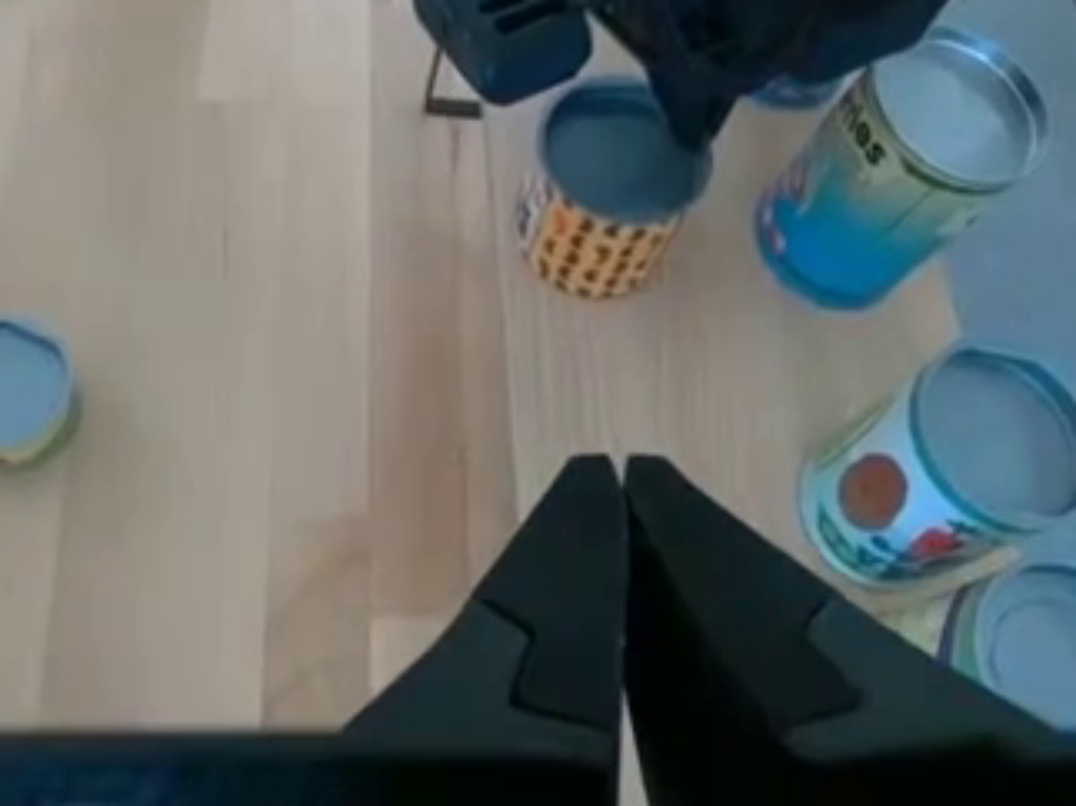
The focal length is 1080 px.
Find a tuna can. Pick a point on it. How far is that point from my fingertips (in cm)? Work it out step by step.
Where the fingertips would meet: at (600, 522), depth ≈ 10.9 cm
Tuna can: at (1, 391), depth ≈ 48.5 cm
Ahead = object depth - fingertip depth = 48.5 - 10.9 = 37.6 cm
Right of the fingertips ≈ -23.4 cm
Down from the fingertips ≈ 0.5 cm
Straight-line distance = sqrt(ahead^2 + right^2 + down^2) = sqrt(37.6^2 + (-23.4)^2 + 0.5^2) = 44.3 cm
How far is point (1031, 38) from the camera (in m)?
2.029
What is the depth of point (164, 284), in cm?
55.1
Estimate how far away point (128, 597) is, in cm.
48.2
